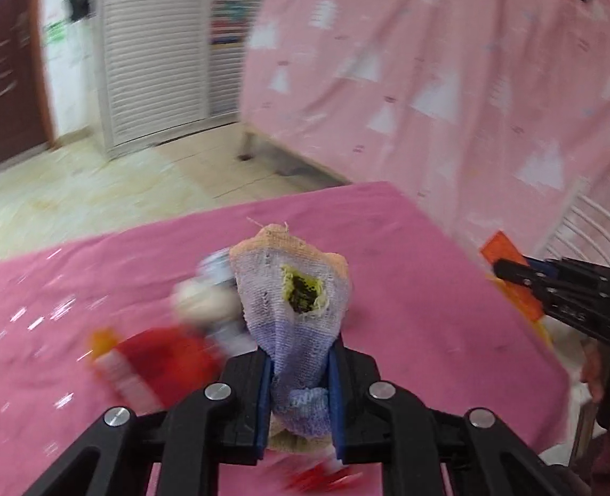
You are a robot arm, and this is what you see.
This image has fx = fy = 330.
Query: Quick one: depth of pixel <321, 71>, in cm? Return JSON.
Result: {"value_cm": 136.4}
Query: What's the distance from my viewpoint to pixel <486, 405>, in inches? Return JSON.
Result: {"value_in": 9.1}
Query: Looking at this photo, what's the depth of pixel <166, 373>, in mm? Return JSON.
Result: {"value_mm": 179}
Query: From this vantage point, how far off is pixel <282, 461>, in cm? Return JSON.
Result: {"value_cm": 18.6}
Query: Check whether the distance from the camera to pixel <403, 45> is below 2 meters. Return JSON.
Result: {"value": true}
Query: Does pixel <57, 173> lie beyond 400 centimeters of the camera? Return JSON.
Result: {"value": false}
